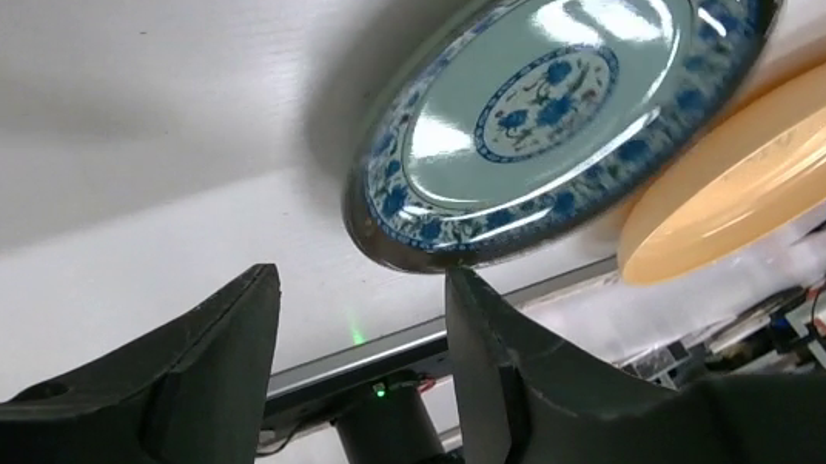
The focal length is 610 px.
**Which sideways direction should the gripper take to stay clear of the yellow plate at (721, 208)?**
left

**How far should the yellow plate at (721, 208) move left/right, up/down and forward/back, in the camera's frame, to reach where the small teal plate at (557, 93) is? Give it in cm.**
16.3 centimetres to the left, 3.8 centimetres up and 19.0 centimetres back

